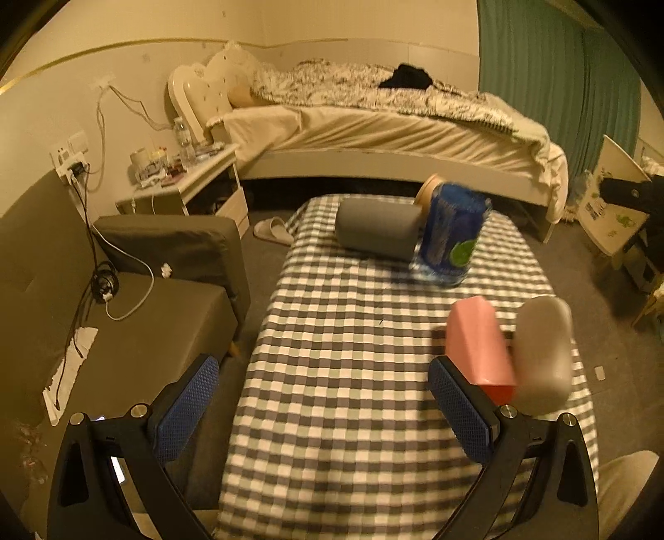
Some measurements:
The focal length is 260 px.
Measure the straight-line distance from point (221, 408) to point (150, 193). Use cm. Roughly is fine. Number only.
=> 74
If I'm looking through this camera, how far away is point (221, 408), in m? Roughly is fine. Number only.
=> 0.63
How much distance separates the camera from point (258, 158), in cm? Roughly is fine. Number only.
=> 111
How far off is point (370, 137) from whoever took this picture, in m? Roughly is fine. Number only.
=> 0.98
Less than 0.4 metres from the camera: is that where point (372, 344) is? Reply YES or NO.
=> YES.
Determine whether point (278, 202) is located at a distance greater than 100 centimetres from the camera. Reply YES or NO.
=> YES.
